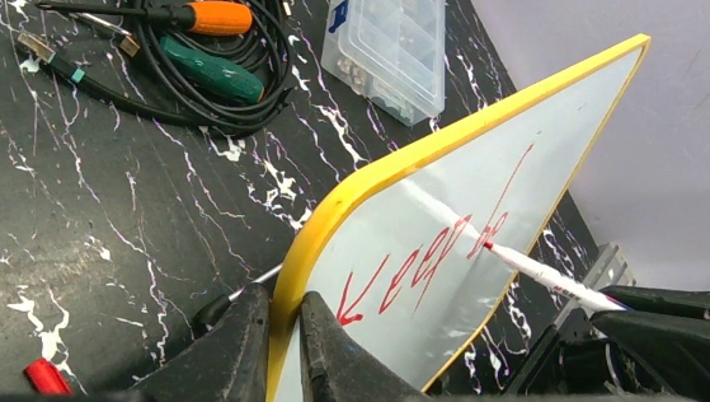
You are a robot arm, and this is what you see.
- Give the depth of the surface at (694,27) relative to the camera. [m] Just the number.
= 0.718
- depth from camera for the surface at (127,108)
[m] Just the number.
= 0.369
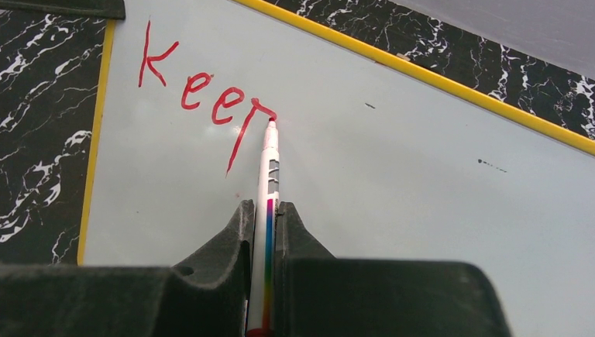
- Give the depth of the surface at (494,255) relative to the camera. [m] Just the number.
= 0.186
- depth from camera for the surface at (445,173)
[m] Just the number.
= 0.179
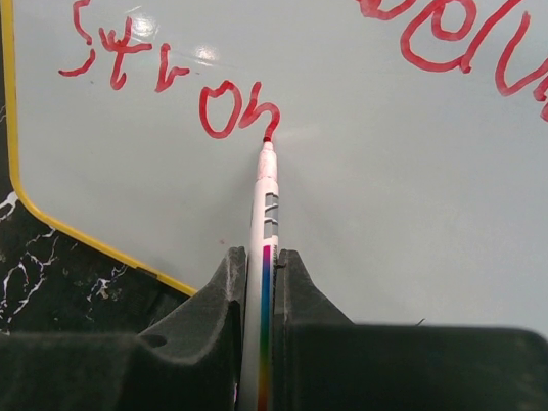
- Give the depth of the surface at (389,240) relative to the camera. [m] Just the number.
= 0.204
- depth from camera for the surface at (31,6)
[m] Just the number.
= 0.206
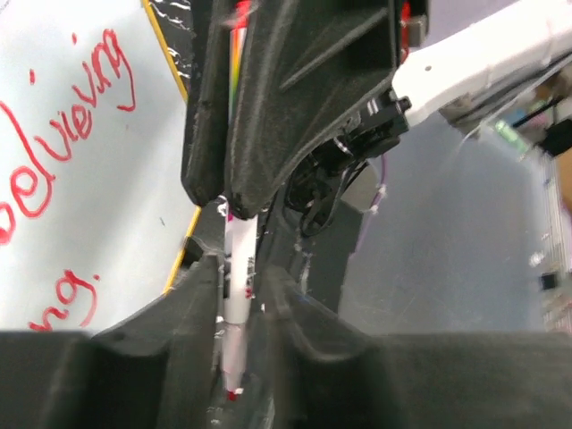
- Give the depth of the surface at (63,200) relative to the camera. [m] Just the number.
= 0.209
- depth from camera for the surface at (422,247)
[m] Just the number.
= 0.585
